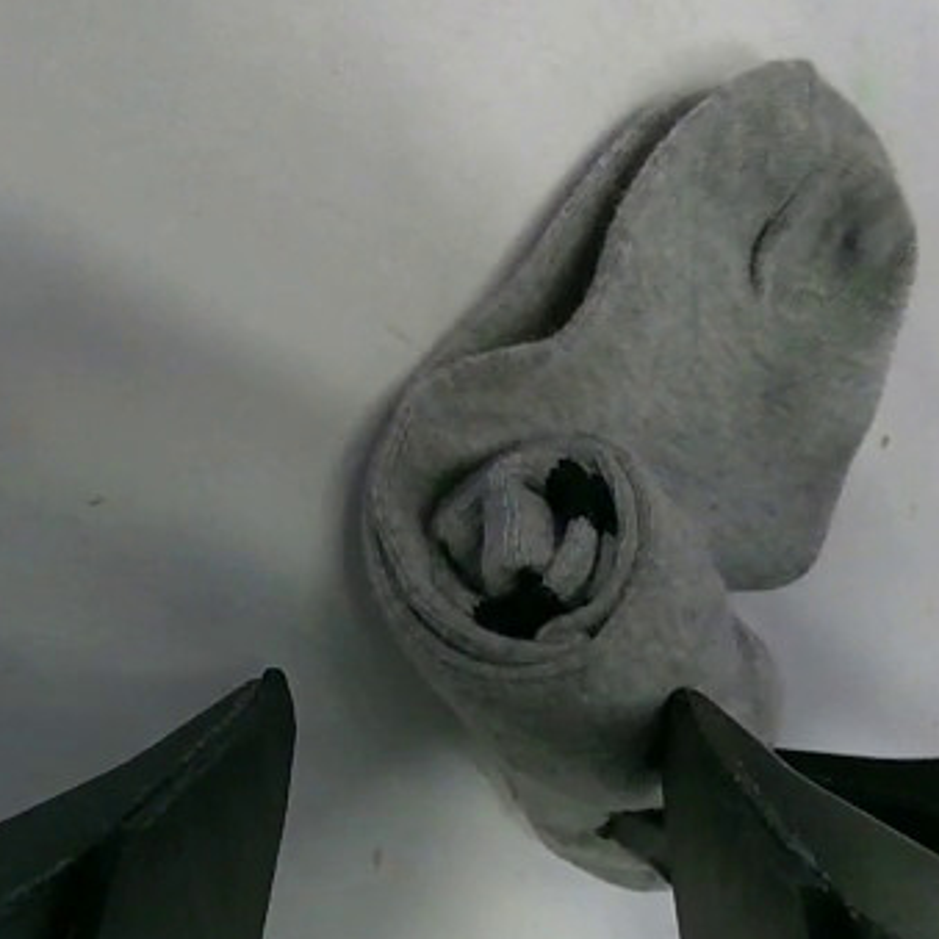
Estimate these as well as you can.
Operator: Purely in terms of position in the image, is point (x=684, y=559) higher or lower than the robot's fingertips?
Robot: In the image, point (x=684, y=559) appears higher than the robot's fingertips.
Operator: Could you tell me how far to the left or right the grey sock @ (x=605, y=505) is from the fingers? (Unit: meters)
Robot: Best guess: 0.017 meters right.
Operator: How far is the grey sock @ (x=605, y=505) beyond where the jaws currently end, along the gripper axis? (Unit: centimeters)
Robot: 1.8 centimeters along the approach axis.
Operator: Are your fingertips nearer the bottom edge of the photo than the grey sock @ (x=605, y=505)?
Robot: Yes.
